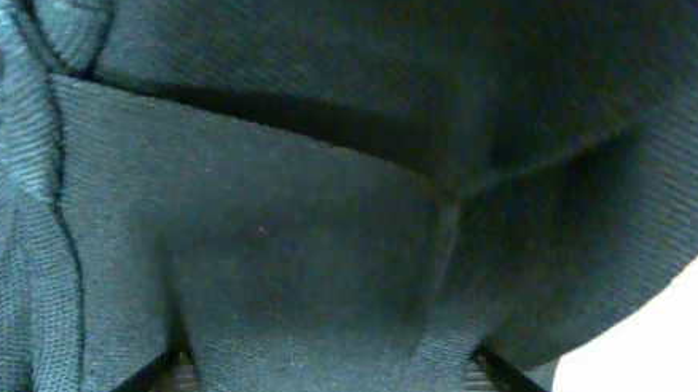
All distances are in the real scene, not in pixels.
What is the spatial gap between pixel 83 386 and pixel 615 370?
0.123 m

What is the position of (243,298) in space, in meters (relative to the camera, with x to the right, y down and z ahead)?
(-0.020, 0.019, 0.096)

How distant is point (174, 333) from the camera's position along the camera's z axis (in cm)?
9.2

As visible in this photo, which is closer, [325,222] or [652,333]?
[325,222]

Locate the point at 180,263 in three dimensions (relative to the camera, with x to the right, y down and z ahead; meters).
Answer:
(-0.032, 0.013, 0.097)

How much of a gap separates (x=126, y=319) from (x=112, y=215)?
20mm

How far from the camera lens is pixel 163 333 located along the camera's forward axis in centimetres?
9.1

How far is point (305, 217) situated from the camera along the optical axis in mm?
98

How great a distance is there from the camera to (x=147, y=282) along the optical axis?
97 mm

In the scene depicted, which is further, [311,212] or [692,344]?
[692,344]

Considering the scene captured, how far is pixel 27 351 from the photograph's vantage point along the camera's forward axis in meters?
0.100

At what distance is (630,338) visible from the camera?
0.414 feet

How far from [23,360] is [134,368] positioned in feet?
0.083

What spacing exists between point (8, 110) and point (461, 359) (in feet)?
0.324

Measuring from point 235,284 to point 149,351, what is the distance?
0.019 meters

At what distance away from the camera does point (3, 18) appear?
8.7 cm

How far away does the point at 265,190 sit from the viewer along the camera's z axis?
3.78 inches

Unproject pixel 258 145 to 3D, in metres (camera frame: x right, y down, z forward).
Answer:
(-0.017, -0.009, 0.094)

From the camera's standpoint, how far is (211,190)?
0.313 ft

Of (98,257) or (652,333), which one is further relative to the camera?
(652,333)

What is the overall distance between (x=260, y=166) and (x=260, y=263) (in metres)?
0.019
